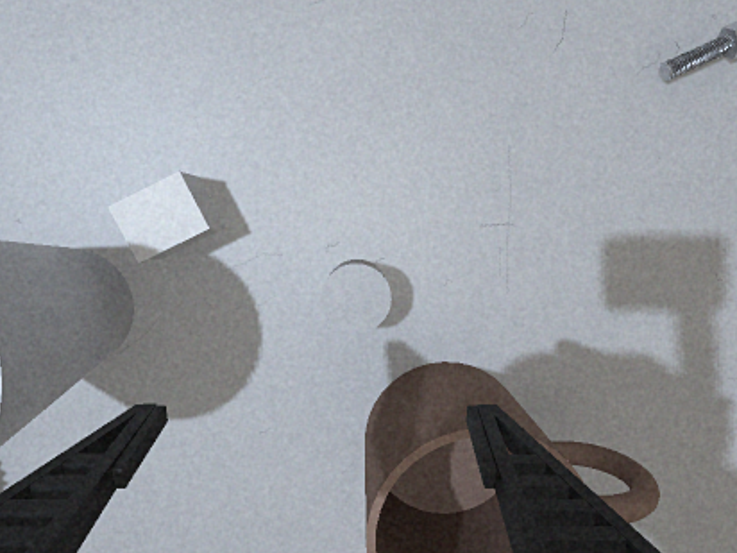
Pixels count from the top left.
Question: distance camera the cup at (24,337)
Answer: about 6 in

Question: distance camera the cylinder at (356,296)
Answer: about 9 in

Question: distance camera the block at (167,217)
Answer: about 9 in

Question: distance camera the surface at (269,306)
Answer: about 10 in

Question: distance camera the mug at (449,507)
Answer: about 10 in

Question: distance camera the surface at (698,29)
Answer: about 10 in

